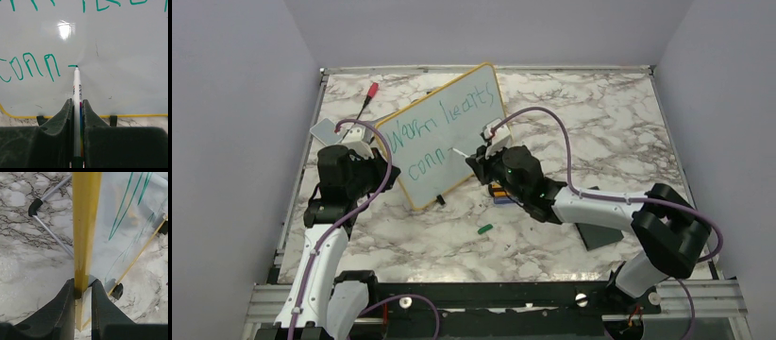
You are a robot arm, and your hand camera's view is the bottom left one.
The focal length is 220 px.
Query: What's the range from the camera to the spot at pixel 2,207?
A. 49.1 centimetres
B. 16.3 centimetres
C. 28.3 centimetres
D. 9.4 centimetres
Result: C. 28.3 centimetres
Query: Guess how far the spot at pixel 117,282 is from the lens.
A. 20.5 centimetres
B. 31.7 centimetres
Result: B. 31.7 centimetres
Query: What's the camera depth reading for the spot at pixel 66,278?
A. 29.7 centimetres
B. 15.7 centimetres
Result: A. 29.7 centimetres
